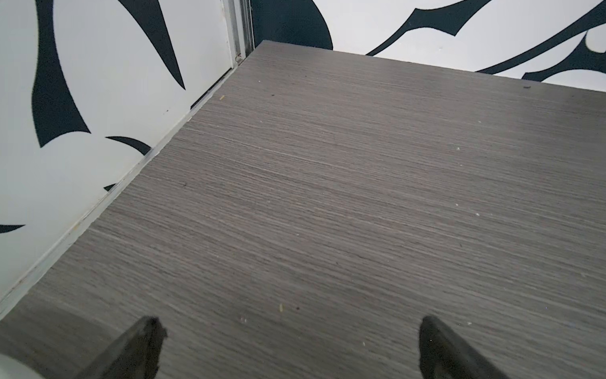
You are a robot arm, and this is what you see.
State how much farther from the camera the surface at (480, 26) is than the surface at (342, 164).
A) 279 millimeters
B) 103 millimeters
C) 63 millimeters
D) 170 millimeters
B
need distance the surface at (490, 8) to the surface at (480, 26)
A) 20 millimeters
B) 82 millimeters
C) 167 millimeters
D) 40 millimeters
A
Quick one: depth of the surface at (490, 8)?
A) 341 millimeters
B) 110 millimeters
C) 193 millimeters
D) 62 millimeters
A
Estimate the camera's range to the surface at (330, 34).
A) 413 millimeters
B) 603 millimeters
A
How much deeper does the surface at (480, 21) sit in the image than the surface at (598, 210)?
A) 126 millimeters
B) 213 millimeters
A
